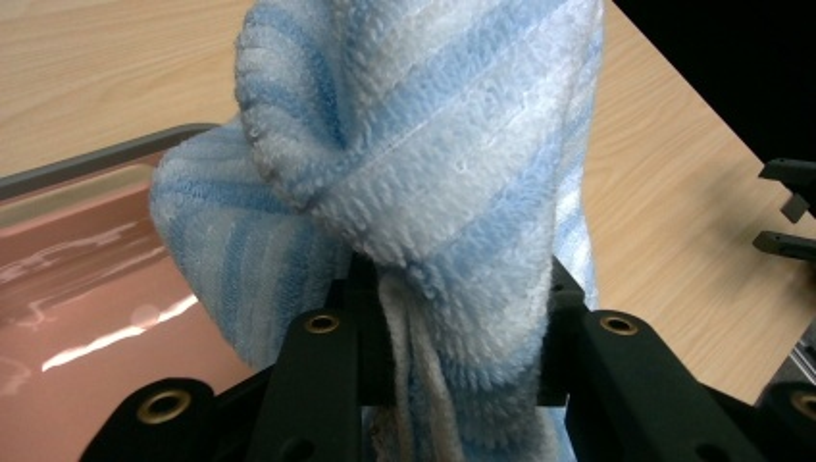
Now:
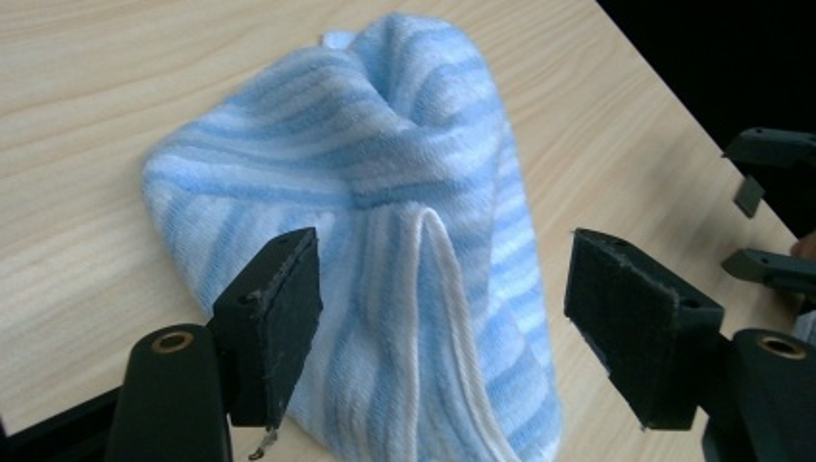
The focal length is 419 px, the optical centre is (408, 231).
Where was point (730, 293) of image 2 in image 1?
[769, 273]
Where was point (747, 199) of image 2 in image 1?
[793, 209]
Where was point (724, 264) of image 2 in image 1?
[756, 244]
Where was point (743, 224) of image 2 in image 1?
[787, 226]
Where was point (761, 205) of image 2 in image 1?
[805, 214]
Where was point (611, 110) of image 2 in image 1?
[682, 144]
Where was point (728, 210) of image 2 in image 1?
[775, 216]
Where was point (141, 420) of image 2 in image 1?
on the gripper
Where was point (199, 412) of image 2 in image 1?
on the gripper
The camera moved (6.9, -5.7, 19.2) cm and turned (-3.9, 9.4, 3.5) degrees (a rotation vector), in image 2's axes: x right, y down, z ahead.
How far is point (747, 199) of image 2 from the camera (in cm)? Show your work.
Match in image 1: (793, 209)
Lens distortion: small
Without the rotation = (793, 209) rotated by (3.9, -9.4, -3.5) degrees = (682, 166)
Disparity in x = 682 - 747 = -65 px
Pixels from centre = 682 - 408 = 274 px
Depth = (focal length × move right - pixels from centre × move ahead) / disparity = (419 × 6.9 - 274 × 19.2) / (-65) = (2891.1 - 5260.8) / (-65) = -2369.7 / (-65) = 36.5 cm
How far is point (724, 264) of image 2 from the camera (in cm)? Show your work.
Match in image 1: (756, 244)
Lens distortion: small
Without the rotation = (756, 244) rotated by (3.9, -9.4, -3.5) degrees = (653, 199)
Disparity in x = 653 - 724 = -71 px
Pixels from centre = 653 - 408 = 245 px
Depth = (focal length × move right - pixels from centre × move ahead) / disparity = (419 × 6.9 - 245 × 19.2) / (-71) = (2891.1 - 4704) / (-71) = -1812.9 / (-71) = 25.5 cm
